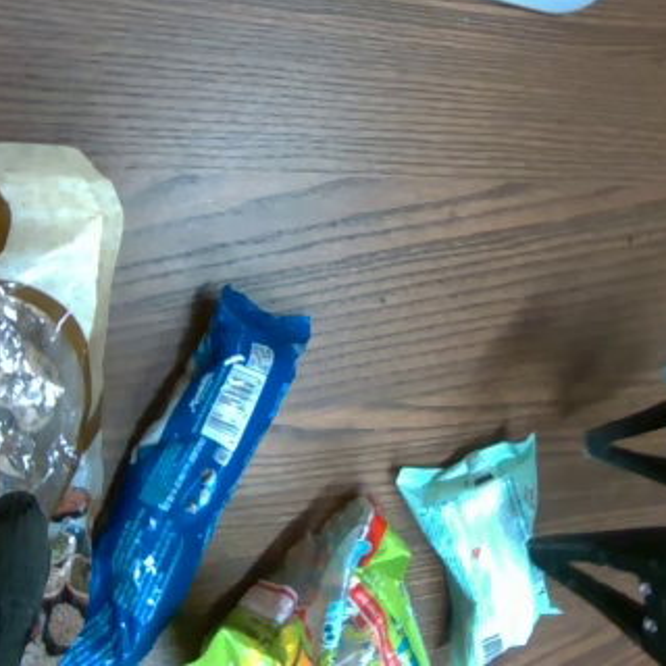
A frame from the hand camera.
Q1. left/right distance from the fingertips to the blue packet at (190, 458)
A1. 8.8 centimeters left to line up with the blue packet at (190, 458).

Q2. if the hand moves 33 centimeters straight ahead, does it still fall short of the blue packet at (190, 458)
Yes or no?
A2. No

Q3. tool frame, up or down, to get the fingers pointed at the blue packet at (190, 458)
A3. To aim directly at the blue packet at (190, 458), the end effector must shift, in its own frame, down.

